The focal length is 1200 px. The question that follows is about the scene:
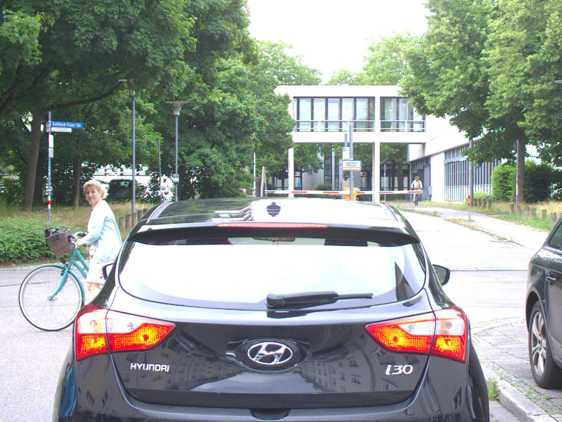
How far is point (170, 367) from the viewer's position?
4.48 m

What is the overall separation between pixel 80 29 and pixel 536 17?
19.7 meters

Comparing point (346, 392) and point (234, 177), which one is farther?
point (234, 177)

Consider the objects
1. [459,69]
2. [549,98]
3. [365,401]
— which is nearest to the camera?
[365,401]

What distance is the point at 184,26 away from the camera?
30.5 m

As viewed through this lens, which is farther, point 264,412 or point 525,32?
point 525,32

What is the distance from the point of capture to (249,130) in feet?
192

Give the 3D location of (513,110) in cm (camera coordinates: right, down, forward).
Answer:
(874, -375, 4525)

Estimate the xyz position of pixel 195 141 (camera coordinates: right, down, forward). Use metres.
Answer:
(-4.02, -3.27, 56.84)

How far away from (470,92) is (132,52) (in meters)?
17.8

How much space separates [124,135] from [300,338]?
4533 cm

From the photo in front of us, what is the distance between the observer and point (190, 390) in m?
4.43

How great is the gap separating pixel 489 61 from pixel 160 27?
21.0m

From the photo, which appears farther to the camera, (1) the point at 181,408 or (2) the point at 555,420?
(2) the point at 555,420

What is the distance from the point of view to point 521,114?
149 ft

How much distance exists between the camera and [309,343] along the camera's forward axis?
14.7ft

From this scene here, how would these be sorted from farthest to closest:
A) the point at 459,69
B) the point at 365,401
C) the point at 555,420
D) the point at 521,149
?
the point at 521,149
the point at 459,69
the point at 555,420
the point at 365,401

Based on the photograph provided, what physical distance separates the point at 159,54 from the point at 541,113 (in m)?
17.7

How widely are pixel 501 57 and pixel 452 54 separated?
95.6 inches

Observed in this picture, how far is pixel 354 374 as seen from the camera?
14.8 feet

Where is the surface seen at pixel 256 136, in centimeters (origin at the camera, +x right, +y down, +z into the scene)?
(-122, -367, 5960)

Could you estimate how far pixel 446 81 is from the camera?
166 ft

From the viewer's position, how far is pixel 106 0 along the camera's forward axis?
2852cm
